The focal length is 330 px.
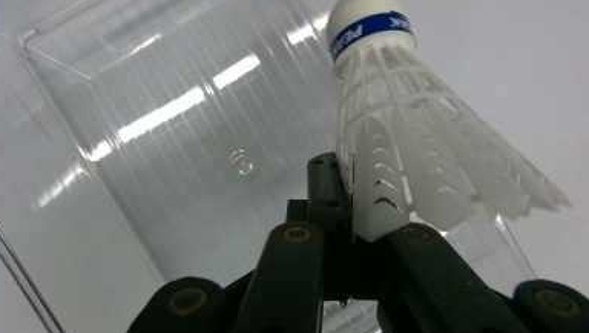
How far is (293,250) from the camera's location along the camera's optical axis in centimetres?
6.9

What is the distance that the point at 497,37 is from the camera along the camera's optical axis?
0.644ft

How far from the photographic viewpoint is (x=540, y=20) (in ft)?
0.645

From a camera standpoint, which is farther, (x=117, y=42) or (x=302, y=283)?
(x=117, y=42)

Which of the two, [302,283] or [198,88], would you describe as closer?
[302,283]

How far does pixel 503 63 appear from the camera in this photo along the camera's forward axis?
0.644 ft

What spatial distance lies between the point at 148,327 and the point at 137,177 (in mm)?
157

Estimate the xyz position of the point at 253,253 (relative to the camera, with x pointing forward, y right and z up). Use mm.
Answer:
(194, -23, -51)

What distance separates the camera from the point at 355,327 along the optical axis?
0.636ft

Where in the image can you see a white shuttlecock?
[417, 148]

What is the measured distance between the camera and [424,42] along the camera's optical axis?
19.5 cm

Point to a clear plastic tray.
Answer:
[132,163]

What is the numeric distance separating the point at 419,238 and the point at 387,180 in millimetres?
15

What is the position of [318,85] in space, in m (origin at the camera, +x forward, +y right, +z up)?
(0.194, 0.014, 0.047)

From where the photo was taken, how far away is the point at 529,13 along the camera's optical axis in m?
0.196

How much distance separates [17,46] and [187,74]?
0.096 meters

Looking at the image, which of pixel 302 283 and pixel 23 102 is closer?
pixel 302 283

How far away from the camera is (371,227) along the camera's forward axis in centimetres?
7.8

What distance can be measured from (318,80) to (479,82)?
0.319 ft
